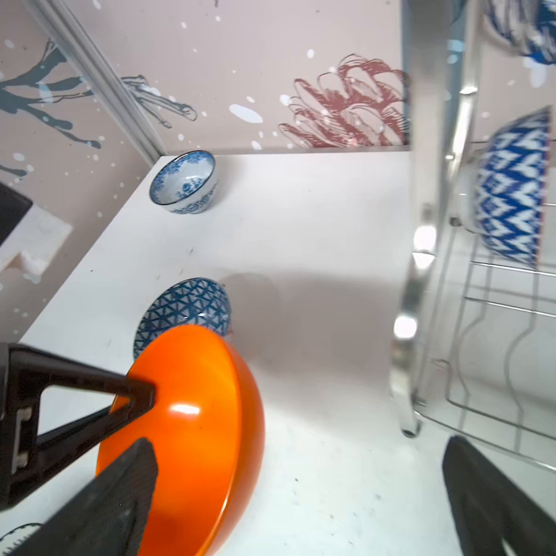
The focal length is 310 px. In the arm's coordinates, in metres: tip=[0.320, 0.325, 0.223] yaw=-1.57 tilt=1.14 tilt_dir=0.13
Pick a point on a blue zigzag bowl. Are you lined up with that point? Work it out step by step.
Blue zigzag bowl: pixel (511, 192)
Going straight down, the gripper lands at: (369, 498)
Gap right in the image ≈ 0.134 m
Gap up in the image ≈ 0.153 m
Image right, in the arm's axes = (cos(yaw), sin(yaw)) = (cos(-1.57), sin(-1.57)) = (0.001, -1.000)
Image up, in the arm's axes = (-sin(yaw), cos(yaw)) = (1.000, 0.001)
Move = gap right × image right + gap up × image up = 0.134 × (0.001, -1.000) + 0.153 × (1.000, 0.001) = (0.153, -0.134) m
New position = tip + move = (0.320, 0.325) + (0.153, -0.134) = (0.473, 0.191) m
Distance to move = √(0.153² + (-0.134)²) = 0.203 m
Lined up (within 0.02 m)? 0.203 ≥ 0.02, so no
